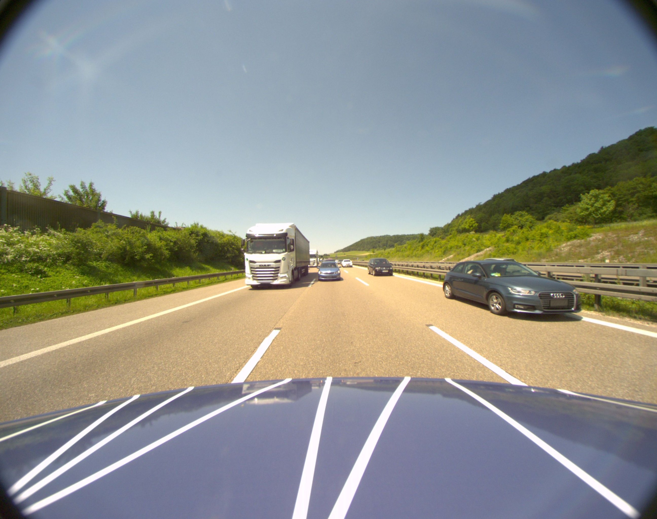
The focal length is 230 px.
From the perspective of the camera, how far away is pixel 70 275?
11183 millimetres

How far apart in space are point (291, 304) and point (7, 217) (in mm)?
15945

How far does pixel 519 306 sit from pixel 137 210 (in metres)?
33.3

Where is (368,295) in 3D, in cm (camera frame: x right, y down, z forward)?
(180, 153, 1075)

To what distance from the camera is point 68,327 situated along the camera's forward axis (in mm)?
6411

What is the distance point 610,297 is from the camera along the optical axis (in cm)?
586

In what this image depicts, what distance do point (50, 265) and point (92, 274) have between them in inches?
61.7

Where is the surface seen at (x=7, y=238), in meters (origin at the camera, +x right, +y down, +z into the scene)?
(-14.45, -1.06, 10.36)

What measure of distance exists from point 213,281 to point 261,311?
40.4 feet

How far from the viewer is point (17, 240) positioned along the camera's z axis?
35.2 ft

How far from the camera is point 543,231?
3730 cm

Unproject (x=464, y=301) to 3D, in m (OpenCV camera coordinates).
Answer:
(4.31, 1.25, 7.37)

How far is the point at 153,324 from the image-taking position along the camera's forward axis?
6478 millimetres

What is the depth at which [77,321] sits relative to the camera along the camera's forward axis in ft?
23.0

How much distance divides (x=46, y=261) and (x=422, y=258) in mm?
75909

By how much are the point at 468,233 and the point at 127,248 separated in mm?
74967

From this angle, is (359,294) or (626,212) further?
(626,212)

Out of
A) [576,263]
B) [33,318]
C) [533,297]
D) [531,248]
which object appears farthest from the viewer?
[531,248]

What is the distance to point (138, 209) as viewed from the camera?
25479mm

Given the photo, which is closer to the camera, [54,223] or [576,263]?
[54,223]

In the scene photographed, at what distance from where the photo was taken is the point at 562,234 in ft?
118

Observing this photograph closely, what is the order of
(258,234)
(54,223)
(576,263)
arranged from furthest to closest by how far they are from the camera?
(576,263), (54,223), (258,234)
